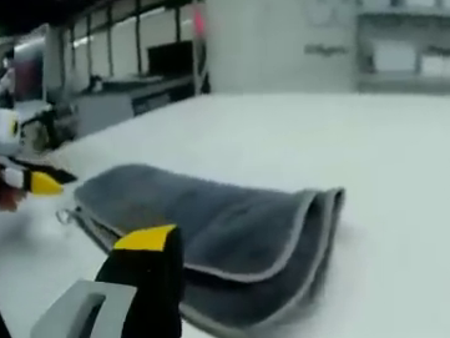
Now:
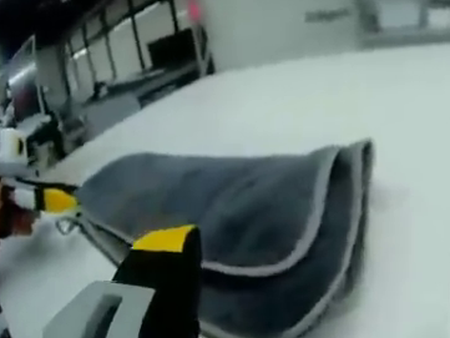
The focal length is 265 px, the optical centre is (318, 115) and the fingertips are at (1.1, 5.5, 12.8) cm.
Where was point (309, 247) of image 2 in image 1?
[285, 264]
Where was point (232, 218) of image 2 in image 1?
[226, 236]
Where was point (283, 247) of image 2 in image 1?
[265, 262]
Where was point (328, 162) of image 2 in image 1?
[307, 202]
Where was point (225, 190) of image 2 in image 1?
[221, 213]
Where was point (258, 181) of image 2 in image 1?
[250, 210]
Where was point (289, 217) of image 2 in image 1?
[272, 241]
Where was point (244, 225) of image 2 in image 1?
[236, 242]
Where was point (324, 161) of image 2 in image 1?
[304, 201]
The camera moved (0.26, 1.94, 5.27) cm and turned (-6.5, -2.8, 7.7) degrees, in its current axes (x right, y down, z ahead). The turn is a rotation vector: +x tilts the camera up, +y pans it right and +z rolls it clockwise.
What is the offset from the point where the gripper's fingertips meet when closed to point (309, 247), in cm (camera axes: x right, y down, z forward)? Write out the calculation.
Match in image 1: (285, 264)
Lens distortion: too large to triangulate
Depth ≈ 14.0 cm
Right of the camera ≈ -0.5 cm
Down from the camera ≈ 7.7 cm
From the fingertips = (right, down, depth) − fingertips = (-0.5, 7.7, 14.0) − (1.1, 5.5, 12.8) = (-1.6, 2.2, 1.2) cm
Would the fingertips close on that exact spot? no
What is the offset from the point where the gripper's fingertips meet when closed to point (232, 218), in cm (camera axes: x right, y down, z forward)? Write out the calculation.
Match in image 1: (226, 236)
Lens distortion: too large to triangulate
Depth ≈ 16.1 cm
Right of the camera ≈ -5.8 cm
Down from the camera ≈ 6.9 cm
From the fingertips = (right, down, depth) − fingertips = (-5.8, 6.9, 16.1) − (1.1, 5.5, 12.8) = (-6.9, 1.4, 3.3) cm
Would the fingertips close on that exact spot? no
